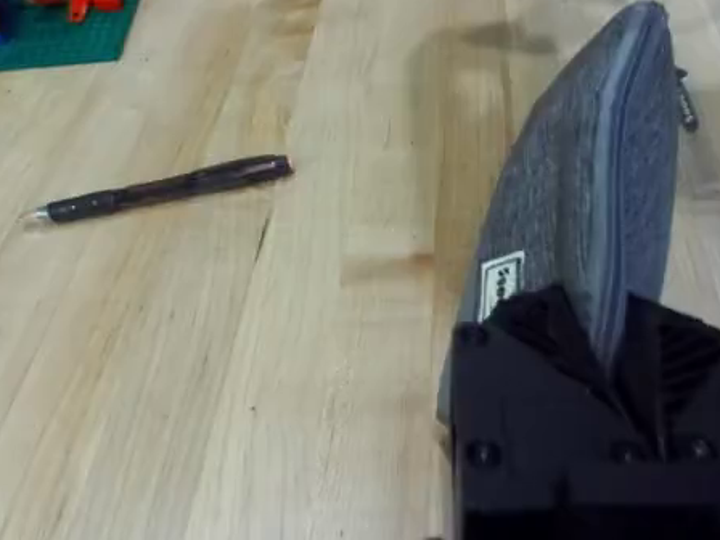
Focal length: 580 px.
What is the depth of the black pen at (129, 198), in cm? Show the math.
Physical span ≈ 14.1 cm
Edges: (34, 220), (289, 162)
Span in pixels = √((289 - 34)² + (220 - 162)²) = 262 px
Depth = focal length · physical span / span in pixels = 580 · 14.1 / 262 = 31.2 cm
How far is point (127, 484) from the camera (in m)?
0.234
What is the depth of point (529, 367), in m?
0.146
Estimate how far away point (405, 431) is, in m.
0.244
